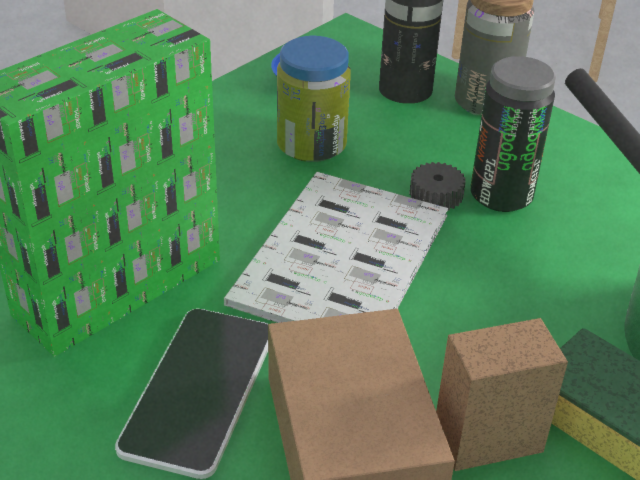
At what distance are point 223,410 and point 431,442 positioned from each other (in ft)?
0.554

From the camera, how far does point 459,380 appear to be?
0.700 m

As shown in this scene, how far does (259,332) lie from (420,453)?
0.204m

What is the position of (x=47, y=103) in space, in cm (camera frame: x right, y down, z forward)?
(-18.4, -9.2, 69.1)

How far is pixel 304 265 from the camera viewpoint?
2.931ft

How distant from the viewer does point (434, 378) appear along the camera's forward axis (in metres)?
0.809

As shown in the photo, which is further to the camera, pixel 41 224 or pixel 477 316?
pixel 477 316

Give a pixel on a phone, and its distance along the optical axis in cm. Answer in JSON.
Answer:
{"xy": [195, 394], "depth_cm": 77.8}

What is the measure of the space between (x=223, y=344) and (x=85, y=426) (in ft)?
0.412

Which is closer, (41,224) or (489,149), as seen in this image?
(41,224)

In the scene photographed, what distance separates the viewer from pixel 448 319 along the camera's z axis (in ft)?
2.823

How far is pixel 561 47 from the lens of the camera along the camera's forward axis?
2.953m

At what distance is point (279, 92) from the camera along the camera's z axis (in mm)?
992

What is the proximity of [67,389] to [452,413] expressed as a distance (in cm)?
29.5

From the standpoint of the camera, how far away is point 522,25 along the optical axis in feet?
3.374

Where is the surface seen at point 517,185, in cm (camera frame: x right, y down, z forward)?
(18.3, -5.0, 94.7)

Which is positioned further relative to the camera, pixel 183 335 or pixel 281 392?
pixel 183 335

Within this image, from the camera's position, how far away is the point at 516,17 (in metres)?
1.023
